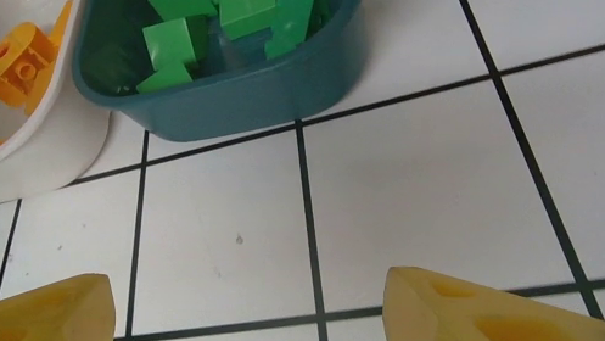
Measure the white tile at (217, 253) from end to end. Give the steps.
Physical span ≈ 9.3 cm
Edges: (206, 154), (225, 322)
Span in pixels = √((225 − 206)² + (322 − 154)²) = 169 px
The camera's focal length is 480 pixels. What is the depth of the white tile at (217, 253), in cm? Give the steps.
Distance from the camera = focal length × physical span ÷ span in pixels = 480 × 9.3 ÷ 169 = 26.4 cm
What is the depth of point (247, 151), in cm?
26.9
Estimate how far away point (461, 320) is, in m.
0.07
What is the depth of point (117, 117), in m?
0.33
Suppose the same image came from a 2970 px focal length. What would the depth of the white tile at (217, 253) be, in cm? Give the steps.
Distance from the camera = focal length × physical span ÷ span in pixels = 2970 × 9.3 ÷ 169 = 163.4 cm
